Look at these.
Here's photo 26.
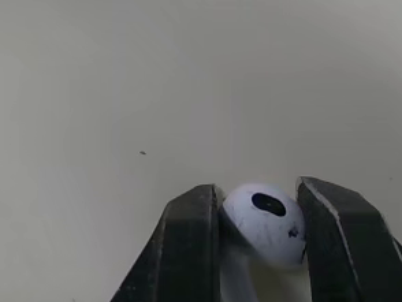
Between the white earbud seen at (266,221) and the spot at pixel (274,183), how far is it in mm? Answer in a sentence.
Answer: The real-world distance between the spot at pixel (274,183) and the white earbud seen at (266,221) is approximately 23mm.
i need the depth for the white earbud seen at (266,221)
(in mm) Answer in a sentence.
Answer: Along the camera's viewing axis, the white earbud seen at (266,221) is 91mm out.
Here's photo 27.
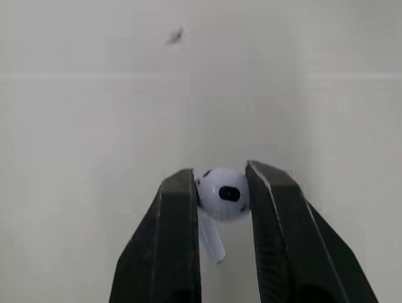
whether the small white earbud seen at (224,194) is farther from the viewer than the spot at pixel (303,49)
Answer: no
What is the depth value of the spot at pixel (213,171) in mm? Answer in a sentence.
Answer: From the viewpoint of this photo, the spot at pixel (213,171) is 100mm away.
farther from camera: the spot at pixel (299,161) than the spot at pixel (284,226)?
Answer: yes
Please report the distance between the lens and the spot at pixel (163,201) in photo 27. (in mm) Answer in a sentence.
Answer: From the lens, the spot at pixel (163,201) in photo 27 is about 77mm away.
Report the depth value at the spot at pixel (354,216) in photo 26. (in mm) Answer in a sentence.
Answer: Along the camera's viewing axis, the spot at pixel (354,216) in photo 26 is 76mm out.
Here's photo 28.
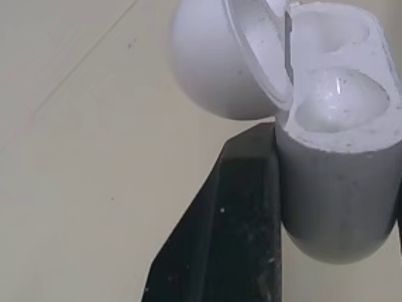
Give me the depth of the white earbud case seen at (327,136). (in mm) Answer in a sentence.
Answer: In camera coordinates, the white earbud case seen at (327,136) has a depth of 77mm.
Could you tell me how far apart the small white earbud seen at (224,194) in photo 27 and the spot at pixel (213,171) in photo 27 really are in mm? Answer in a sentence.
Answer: distance from the small white earbud seen at (224,194) in photo 27 to the spot at pixel (213,171) in photo 27 is roughly 9mm
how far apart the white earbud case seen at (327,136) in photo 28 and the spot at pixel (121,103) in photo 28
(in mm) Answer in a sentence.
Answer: The white earbud case seen at (327,136) in photo 28 and the spot at pixel (121,103) in photo 28 are 251mm apart.
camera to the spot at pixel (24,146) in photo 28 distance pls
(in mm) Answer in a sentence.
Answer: The camera is separated from the spot at pixel (24,146) in photo 28 by 307mm.
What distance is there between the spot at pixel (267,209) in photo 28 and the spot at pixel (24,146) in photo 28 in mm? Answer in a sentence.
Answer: The segment joining the spot at pixel (267,209) in photo 28 and the spot at pixel (24,146) in photo 28 has a length of 257mm.
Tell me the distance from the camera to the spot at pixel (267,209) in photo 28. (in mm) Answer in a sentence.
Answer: Looking through the camera, the spot at pixel (267,209) in photo 28 is about 70mm away.
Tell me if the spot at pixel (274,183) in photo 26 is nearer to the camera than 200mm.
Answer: yes
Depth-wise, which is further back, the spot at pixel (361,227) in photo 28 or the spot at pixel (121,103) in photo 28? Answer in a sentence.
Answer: Measured from the camera, the farther of the spot at pixel (361,227) in photo 28 and the spot at pixel (121,103) in photo 28 is the spot at pixel (121,103) in photo 28.
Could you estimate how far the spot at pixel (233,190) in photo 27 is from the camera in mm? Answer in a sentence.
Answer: The spot at pixel (233,190) in photo 27 appears at a camera distance of 94mm.
